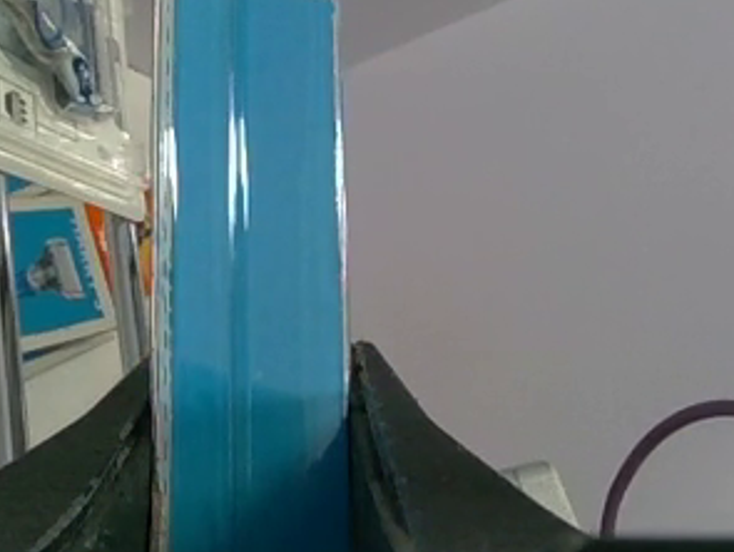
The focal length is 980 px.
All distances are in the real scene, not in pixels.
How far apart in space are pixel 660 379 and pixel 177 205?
93.2 centimetres

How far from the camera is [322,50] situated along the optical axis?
5.13 inches

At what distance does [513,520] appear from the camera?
0.080 metres

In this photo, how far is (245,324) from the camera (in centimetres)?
11.9

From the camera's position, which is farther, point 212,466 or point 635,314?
point 635,314

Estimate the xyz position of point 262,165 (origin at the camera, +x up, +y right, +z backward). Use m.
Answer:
(0.014, -0.013, -0.124)

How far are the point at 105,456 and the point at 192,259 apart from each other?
32 millimetres

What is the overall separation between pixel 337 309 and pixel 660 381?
92.1 centimetres

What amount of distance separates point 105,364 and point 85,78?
592mm

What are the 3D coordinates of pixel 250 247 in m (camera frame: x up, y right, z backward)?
(0.004, -0.015, -0.121)

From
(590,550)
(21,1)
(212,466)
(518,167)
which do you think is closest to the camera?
(590,550)

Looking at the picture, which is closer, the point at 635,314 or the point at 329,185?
the point at 329,185

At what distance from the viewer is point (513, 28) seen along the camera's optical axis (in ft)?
3.566

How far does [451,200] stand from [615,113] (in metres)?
0.197

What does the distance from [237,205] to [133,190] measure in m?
0.195

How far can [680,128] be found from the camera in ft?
3.304

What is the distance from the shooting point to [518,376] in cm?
104.8

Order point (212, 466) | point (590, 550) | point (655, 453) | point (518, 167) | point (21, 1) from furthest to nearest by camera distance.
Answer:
point (518, 167), point (655, 453), point (21, 1), point (212, 466), point (590, 550)

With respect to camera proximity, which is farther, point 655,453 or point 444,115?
point 444,115

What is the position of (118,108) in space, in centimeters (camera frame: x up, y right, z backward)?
(5.4, -8.0, -31.0)

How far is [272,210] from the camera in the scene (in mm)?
123

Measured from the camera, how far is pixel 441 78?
1116mm

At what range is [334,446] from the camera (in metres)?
0.119
